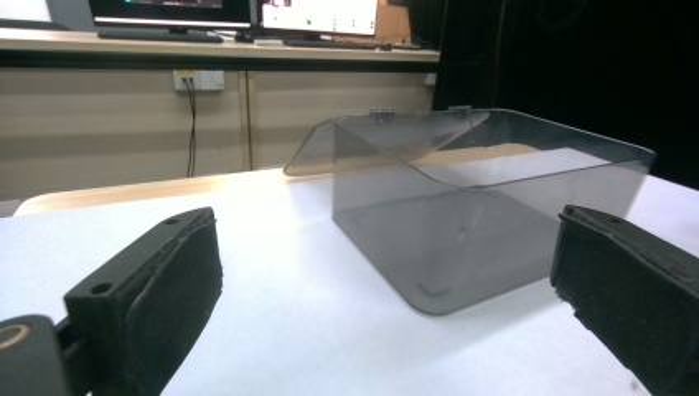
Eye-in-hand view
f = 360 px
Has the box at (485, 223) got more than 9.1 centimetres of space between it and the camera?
Yes.
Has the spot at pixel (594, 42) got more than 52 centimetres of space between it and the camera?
Yes.
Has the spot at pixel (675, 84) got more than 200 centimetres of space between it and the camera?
No.
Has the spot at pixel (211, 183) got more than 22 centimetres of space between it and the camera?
Yes.
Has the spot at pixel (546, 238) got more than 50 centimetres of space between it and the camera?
No.
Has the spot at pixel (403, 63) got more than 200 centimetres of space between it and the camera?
No.
